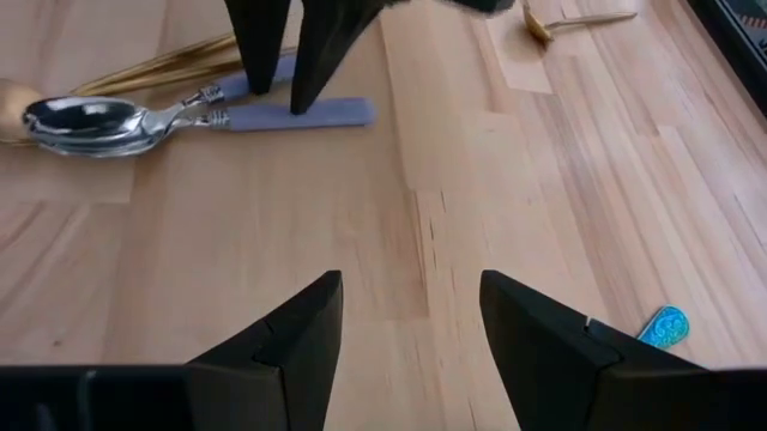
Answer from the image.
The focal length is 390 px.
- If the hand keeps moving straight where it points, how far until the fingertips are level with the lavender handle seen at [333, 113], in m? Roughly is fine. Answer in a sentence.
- Moving straight along its axis, the tool tip reaches the level of the lavender handle seen at [333, 113] after 0.14 metres.
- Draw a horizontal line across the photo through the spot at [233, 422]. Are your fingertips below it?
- No.
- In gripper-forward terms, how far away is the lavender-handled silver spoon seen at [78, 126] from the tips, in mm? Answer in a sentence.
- The forward offset of the lavender-handled silver spoon seen at [78, 126] from the gripper's fingertips along the approach axis is 76 millimetres.
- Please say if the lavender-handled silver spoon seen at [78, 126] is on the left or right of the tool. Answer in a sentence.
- Relative to my fingers, the lavender-handled silver spoon seen at [78, 126] is on my left.
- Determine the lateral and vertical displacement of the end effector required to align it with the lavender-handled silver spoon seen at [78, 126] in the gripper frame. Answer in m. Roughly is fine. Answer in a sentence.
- The in-plane displacement from the gripper axis to the lavender-handled silver spoon seen at [78, 126] amounts to 0.14 metres left and 0.03 metres up.
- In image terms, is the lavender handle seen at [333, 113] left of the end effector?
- Yes.
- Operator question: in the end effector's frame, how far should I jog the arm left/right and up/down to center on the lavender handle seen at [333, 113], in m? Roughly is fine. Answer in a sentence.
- To center the lavender handle seen at [333, 113] on the tool axis, the gripper moves 0.04 metres left and 0.03 metres up.
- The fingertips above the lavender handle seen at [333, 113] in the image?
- No.
